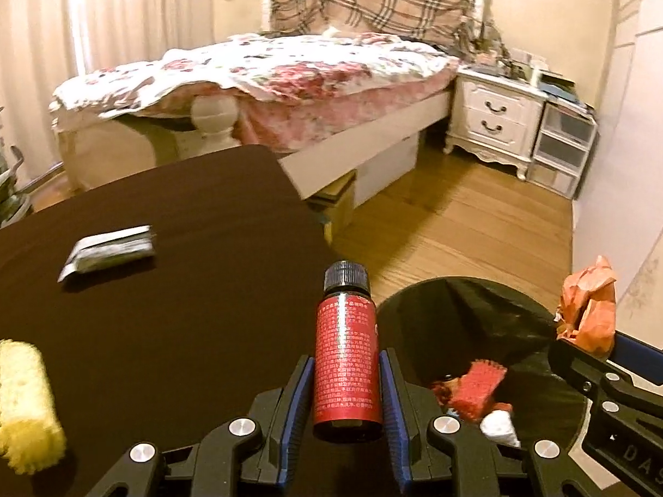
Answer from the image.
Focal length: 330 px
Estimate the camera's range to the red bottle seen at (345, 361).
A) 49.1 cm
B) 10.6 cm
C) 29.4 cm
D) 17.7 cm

B

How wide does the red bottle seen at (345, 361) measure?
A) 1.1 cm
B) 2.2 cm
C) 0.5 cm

B

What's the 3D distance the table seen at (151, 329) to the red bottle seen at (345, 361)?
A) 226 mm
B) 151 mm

B

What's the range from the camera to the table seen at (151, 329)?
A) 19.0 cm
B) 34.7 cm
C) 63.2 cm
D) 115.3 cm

A

